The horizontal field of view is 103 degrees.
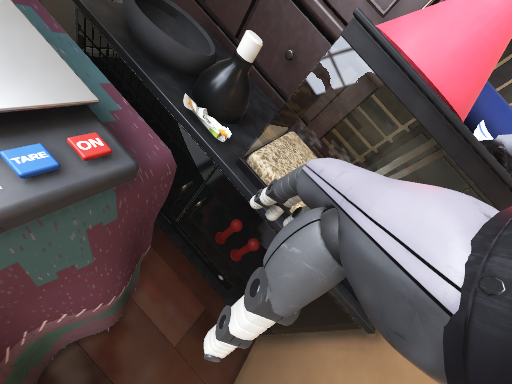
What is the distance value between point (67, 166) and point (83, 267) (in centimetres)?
16.3

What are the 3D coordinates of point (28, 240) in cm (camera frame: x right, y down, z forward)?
(-19.2, 4.1, 17.2)

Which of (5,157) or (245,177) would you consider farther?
(245,177)

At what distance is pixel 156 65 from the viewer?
0.469 meters

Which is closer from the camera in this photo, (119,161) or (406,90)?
(119,161)

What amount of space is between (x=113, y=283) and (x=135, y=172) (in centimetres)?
24.8

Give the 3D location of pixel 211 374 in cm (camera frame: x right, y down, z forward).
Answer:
(-13.9, 57.2, 63.8)

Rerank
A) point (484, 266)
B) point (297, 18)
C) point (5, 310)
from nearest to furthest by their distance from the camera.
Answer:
point (484, 266) → point (5, 310) → point (297, 18)

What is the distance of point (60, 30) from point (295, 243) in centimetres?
40.9

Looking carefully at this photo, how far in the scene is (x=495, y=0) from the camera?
0.235m

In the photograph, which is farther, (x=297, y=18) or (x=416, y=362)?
(x=297, y=18)

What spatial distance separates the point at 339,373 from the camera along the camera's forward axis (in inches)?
17.08

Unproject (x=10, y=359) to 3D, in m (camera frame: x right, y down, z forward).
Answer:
(-0.362, 0.247, 0.301)

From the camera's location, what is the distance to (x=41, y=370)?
45.7 centimetres

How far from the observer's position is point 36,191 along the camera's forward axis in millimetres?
149

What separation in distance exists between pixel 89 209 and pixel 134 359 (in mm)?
593

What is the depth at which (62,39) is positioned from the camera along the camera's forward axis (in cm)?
26.5

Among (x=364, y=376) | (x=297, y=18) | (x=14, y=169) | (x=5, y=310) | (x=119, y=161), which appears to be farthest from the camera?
(x=297, y=18)

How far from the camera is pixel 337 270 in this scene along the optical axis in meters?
0.072

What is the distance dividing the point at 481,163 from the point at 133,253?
0.532 m

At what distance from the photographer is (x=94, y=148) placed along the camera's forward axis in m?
0.182

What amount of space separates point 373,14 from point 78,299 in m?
0.874

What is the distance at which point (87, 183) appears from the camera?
0.172 metres
